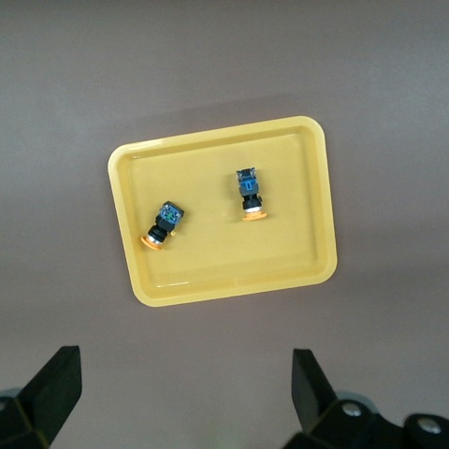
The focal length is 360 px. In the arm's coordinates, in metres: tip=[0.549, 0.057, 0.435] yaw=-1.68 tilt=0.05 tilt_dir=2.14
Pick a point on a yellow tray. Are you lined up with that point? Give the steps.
Yellow tray: at (219, 256)
Where the gripper would land: (215, 223)
Error right in the image ≈ 0.006 m
Error up in the image ≈ -0.057 m
Image right, in the arm's axes = (cos(yaw), sin(yaw)) = (cos(-1.68), sin(-1.68)) = (-0.109, -0.994)
Image up, in the arm's axes = (-sin(yaw), cos(yaw)) = (0.994, -0.109)
Move = error right × image right + error up × image up = 0.006 × (-0.109, -0.994) + (-0.057) × (0.994, -0.109) = (-0.057, 0.000) m
Target = tip + move = (0.549, 0.057) + (-0.057, 0.000) = (0.492, 0.057) m
Length of the move = √((-0.057)² + 0.000²) = 0.057 m
Lined up (within 0.02 m)? 0.057 ≥ 0.02, so no
